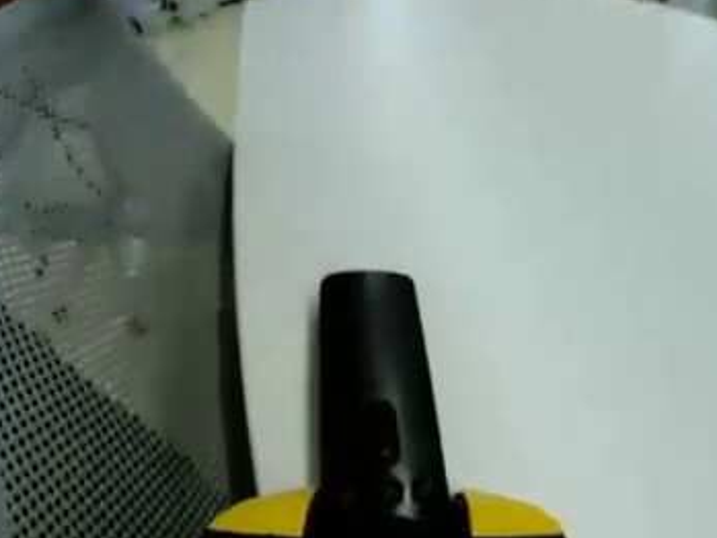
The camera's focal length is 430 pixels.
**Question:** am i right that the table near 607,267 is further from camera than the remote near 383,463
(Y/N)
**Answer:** Y

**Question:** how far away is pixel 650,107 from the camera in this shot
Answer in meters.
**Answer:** About 0.29 meters from the camera.

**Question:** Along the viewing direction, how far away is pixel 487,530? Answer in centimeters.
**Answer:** 8 centimeters from the camera.

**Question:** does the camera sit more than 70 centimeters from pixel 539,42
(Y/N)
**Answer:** N

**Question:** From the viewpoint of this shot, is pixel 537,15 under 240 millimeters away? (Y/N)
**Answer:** N

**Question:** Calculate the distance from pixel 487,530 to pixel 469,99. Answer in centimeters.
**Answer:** It's about 28 centimeters.

